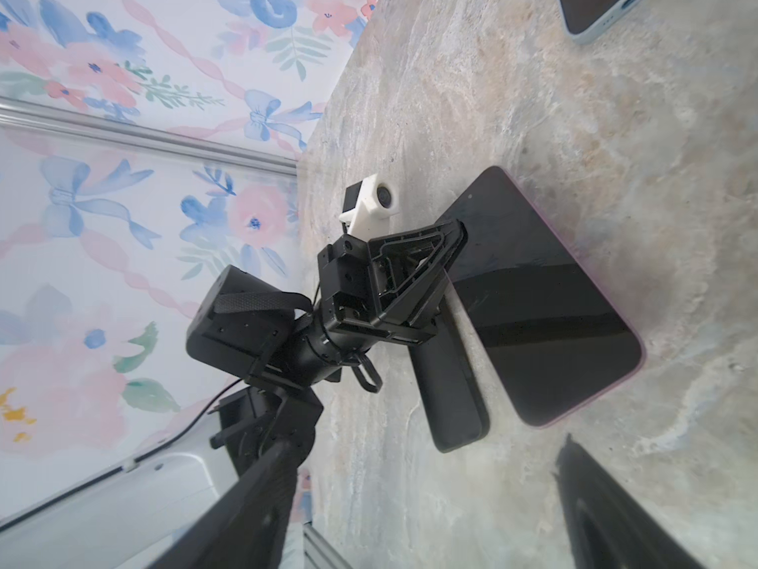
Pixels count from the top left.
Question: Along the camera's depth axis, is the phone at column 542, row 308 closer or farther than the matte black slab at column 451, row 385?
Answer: Closer.

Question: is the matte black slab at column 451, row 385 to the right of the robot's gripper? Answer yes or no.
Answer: Yes.

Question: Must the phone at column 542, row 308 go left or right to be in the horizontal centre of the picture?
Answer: Left.

